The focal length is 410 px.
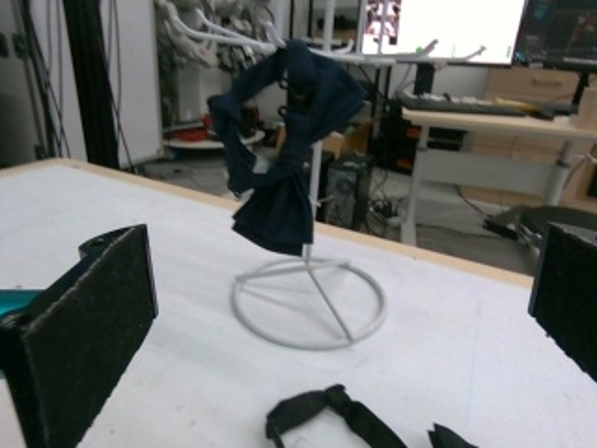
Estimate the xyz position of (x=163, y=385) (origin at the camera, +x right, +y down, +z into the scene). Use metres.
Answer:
(-0.089, 0.106, 0.266)

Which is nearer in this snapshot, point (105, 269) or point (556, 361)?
point (105, 269)

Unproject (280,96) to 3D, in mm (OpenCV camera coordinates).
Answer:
(-152, -1091, 3451)

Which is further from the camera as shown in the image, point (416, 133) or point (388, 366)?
point (416, 133)

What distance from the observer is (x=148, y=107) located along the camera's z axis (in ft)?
8.474

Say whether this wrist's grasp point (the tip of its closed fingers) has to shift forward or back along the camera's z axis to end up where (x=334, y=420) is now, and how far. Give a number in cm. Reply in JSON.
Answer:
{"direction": "forward", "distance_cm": 13.7}

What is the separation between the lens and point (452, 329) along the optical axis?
33.5 cm

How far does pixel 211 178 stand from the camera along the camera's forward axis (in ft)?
8.673

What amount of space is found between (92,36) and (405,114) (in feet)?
3.438

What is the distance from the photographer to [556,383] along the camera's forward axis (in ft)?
0.939

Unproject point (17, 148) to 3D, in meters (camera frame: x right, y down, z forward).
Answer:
(-1.476, -0.398, 2.109)

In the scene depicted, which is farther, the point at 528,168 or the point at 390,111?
the point at 390,111

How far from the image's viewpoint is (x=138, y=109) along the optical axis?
8.252 feet

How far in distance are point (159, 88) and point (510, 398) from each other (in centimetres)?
296.3

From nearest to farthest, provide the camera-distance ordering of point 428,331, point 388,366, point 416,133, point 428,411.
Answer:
point 428,411 → point 388,366 → point 428,331 → point 416,133

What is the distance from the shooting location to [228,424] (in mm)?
242

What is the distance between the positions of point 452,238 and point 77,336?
211.3cm

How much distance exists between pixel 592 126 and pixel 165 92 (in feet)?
8.595

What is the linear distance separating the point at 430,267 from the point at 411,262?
0.020 metres

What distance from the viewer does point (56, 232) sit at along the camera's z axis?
452mm

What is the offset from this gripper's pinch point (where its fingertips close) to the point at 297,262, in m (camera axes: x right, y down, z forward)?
(-0.010, 0.031, 0.310)

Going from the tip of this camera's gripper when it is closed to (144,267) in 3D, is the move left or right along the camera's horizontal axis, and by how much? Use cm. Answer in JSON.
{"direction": "left", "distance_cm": 4.3}

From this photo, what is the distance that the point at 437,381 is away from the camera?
0.924ft

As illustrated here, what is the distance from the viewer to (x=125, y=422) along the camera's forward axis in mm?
239

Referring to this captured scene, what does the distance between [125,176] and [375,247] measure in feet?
1.500

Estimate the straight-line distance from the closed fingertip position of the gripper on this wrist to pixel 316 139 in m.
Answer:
0.142

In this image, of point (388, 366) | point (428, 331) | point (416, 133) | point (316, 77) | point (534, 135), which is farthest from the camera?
point (416, 133)
